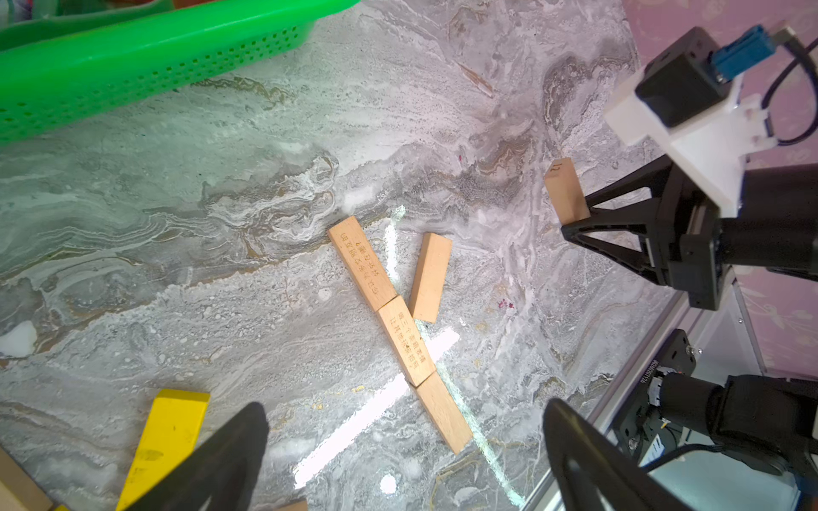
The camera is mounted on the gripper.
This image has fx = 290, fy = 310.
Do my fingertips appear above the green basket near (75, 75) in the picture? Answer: No.
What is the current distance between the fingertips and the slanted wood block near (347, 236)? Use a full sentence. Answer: Measured from the fingertips, the slanted wood block near (347, 236) is 15.8cm away.
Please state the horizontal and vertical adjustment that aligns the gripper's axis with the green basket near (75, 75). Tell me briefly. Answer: You'd move 12.8cm left and 9.5cm up.
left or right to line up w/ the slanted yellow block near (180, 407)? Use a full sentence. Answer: The slanted yellow block near (180, 407) is positioned to the gripper's left.
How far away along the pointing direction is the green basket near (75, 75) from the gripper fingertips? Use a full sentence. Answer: Only counting the approach direction, the green basket near (75, 75) is forward of the fingertip plane by 6.5cm.
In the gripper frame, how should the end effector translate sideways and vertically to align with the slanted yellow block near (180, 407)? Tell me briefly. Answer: You'd move 14.6cm left and 8.0cm down.
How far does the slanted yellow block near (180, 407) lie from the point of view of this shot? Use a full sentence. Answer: The camera is separated from the slanted yellow block near (180, 407) by 18.5cm.
